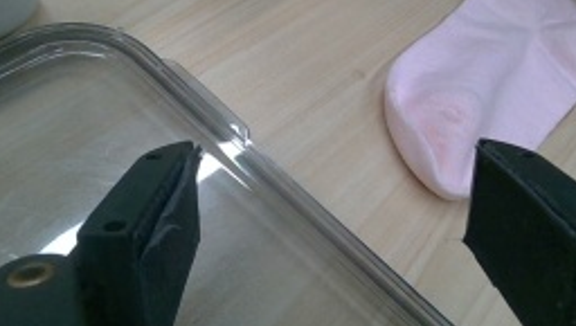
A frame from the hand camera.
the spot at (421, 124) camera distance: 19.5 cm.
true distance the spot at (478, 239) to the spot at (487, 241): 0.4 cm.
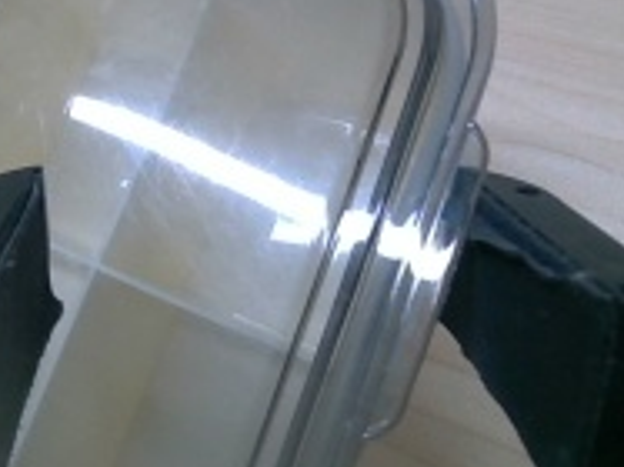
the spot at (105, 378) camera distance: 16.6 cm.
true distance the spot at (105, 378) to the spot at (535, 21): 13.5 cm.
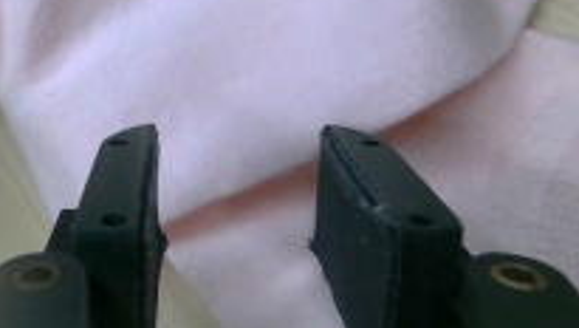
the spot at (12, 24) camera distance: 14.6 cm.
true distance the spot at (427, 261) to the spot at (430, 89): 6.0 cm.
